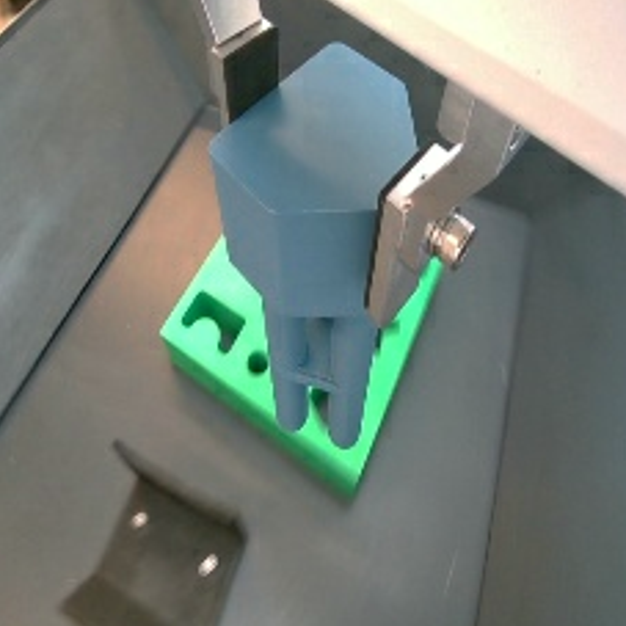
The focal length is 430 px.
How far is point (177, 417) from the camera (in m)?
0.460
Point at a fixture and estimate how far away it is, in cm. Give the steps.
Pixel: (150, 561)
Edges: (110, 544), (230, 583)
Apparent span = √((230 − 110)² + (583 − 544)²) = 126 px
Actual span ≈ 11.8 cm
Depth = focal length × actual span / apparent span = 430 × 11.8 / 126 = 40.3 cm
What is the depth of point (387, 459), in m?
0.436
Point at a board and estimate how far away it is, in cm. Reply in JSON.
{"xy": [227, 326], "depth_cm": 48.5}
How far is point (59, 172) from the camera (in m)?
0.525
